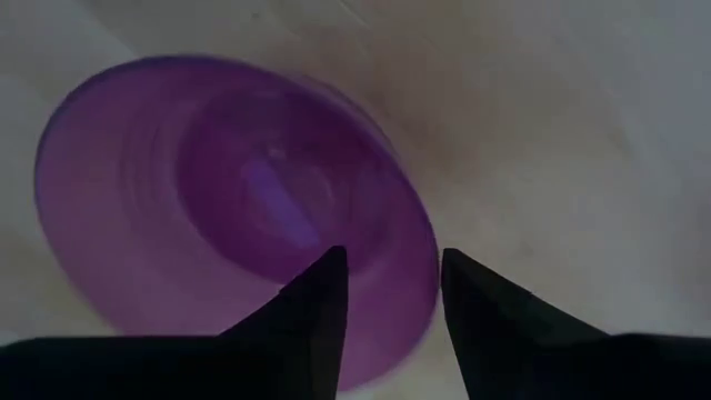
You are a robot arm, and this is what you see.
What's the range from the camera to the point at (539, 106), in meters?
About 0.121 meters

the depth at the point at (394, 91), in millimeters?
About 125 millimeters

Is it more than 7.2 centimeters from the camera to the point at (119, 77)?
Yes

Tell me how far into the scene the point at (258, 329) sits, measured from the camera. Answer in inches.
About 2.4 inches

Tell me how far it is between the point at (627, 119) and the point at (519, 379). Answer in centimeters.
About 10.1 centimeters

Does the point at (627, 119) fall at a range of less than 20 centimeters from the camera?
Yes

